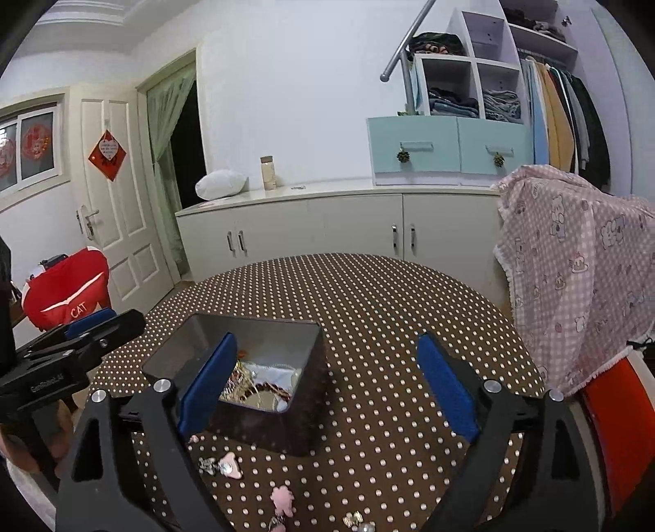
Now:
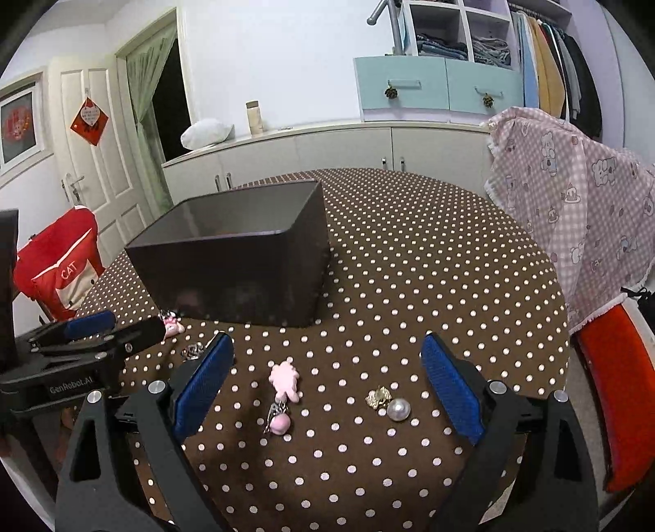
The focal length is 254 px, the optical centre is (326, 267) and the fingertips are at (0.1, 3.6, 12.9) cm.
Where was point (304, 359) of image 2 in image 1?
[298, 484]
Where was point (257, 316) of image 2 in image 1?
[262, 440]
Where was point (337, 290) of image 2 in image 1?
[331, 423]
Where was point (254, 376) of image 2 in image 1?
[258, 491]
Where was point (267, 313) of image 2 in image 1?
[270, 438]
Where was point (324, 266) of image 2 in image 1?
[322, 393]
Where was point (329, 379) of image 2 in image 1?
[317, 503]
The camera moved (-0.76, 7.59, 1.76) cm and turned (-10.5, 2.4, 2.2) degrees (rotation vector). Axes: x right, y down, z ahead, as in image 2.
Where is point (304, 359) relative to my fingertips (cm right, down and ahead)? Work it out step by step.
In image 1: (298, 484)
Lens distortion: too large to triangulate
Estimated depth ≈ 13.7 cm
Right of the camera ≈ -1.3 cm
Down from the camera ≈ 5.2 cm
Offset = (right, down, depth) − fingertips = (-1.3, 5.2, 13.7) − (0.1, 3.6, 12.9) = (-1.4, 1.6, 0.8) cm
Between the fingers? maybe
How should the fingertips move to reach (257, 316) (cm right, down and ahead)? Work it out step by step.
In image 1: (262, 440)
Lens distortion: too large to triangulate
Estimated depth ≈ 15.8 cm
Right of the camera ≈ -4.5 cm
Down from the camera ≈ 3.2 cm
Offset = (right, down, depth) − fingertips = (-4.5, 3.2, 15.8) − (0.1, 3.6, 12.9) = (-4.6, -0.4, 2.9) cm
Between the fingers? no
